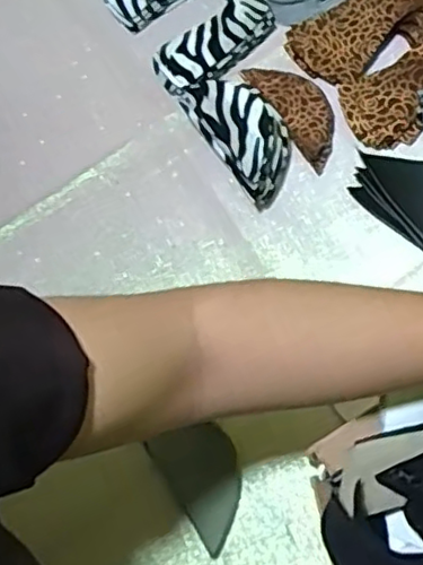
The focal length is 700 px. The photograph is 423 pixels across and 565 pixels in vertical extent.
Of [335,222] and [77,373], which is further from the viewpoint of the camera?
[335,222]

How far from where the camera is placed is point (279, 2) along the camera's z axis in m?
0.668

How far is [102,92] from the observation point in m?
0.682

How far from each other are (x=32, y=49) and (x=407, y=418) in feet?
1.708

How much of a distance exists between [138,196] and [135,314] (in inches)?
11.75

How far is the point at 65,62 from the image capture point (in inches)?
27.83

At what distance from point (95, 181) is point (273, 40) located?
22.0 cm

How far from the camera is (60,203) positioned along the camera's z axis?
65.7 cm

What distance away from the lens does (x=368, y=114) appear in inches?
24.13

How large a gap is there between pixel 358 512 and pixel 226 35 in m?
0.426

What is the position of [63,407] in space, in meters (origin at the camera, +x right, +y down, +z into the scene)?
(-0.059, 0.048, 0.321)

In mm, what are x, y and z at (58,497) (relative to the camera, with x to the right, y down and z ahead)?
(-105, 145, 567)

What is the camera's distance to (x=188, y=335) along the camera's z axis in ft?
1.207

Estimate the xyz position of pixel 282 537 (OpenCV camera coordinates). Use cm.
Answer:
(5.4, 17.7, 55.3)

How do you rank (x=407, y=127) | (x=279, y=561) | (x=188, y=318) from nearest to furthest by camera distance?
(x=188, y=318) → (x=279, y=561) → (x=407, y=127)

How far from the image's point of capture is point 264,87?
642mm

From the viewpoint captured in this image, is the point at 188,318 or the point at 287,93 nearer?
the point at 188,318

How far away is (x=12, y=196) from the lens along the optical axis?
2.179 ft

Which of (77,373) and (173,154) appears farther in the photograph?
(173,154)

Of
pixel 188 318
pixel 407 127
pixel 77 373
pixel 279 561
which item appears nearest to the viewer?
pixel 77 373

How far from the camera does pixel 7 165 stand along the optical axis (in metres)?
0.679

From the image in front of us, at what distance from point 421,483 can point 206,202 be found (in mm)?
308

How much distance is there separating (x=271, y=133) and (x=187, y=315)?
0.860ft
